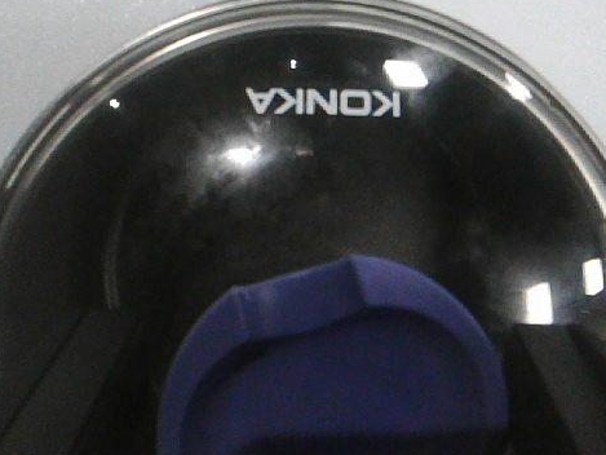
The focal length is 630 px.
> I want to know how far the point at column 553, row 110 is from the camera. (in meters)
~0.147 m.
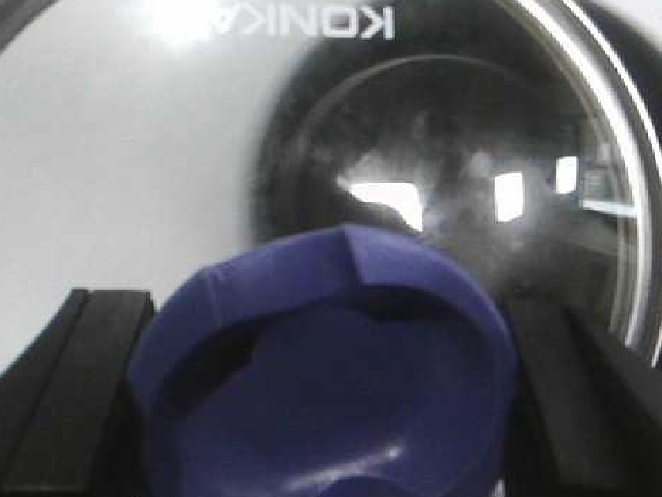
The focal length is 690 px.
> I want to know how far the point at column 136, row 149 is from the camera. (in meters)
~0.318 m.
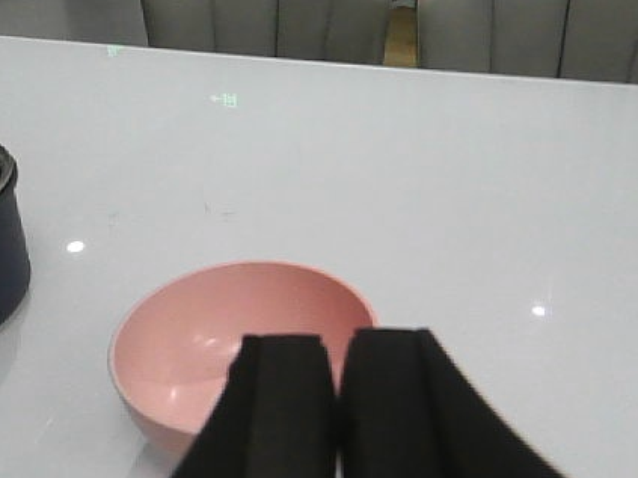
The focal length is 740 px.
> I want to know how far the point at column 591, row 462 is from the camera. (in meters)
~0.381 m.
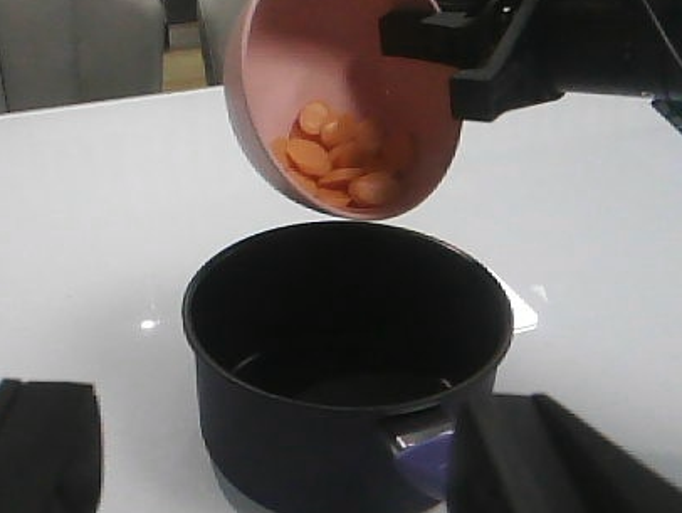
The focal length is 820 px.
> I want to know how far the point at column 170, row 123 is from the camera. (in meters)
~0.830 m.
